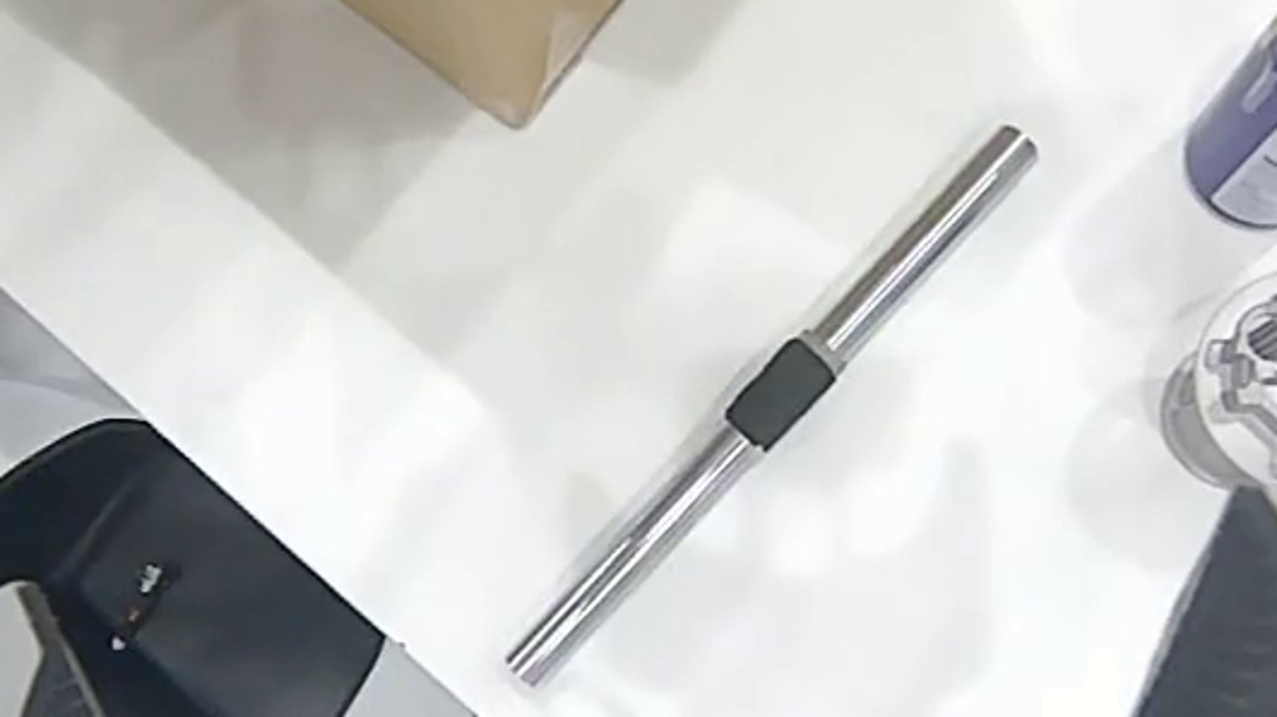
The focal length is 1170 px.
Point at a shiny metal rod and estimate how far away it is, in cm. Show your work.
Pixel: (806, 364)
Edge pixels: (514, 675), (1024, 134)
Apparent size = sqrt((1024 - 514)^2 + (675 - 134)^2) = 743 px
True size: about 23.2 cm
Distance = focal length * true size / apparent size = 1170 * 23.2 / 743 = 36.5 cm
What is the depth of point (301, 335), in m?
0.395
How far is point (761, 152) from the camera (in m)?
0.378
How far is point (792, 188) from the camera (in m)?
0.375
